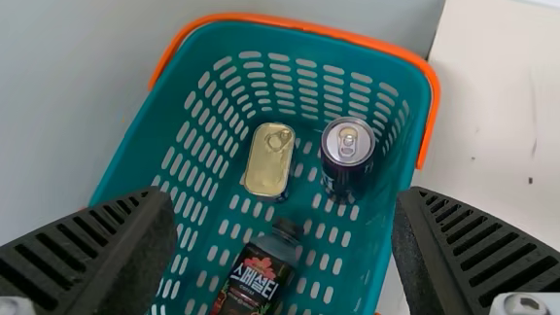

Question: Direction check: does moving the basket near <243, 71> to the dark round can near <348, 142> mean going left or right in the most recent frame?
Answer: Right

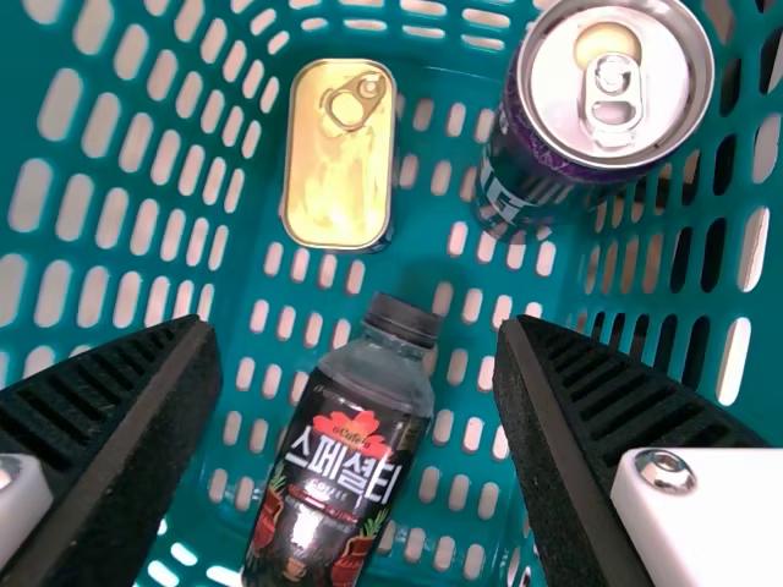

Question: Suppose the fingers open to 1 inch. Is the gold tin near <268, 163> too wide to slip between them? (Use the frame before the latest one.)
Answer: Yes

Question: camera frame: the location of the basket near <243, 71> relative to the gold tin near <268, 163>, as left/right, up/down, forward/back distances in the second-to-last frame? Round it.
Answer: Left by 1 inch, up by 5 inches, back by 1 inch

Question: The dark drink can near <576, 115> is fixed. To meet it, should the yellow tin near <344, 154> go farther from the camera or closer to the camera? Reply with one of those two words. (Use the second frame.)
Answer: Closer

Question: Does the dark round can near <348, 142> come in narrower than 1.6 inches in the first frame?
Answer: No

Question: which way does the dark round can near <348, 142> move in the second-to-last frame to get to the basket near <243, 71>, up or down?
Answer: Up

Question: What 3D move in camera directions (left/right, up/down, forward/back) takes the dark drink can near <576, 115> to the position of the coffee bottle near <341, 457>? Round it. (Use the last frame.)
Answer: Left by 3 inches, down by 5 inches, forward by 3 inches

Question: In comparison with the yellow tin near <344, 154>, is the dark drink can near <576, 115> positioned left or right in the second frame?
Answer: Right

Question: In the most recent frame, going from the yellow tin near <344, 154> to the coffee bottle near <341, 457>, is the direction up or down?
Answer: Down

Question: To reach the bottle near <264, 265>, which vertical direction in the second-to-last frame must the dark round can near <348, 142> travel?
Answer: Down

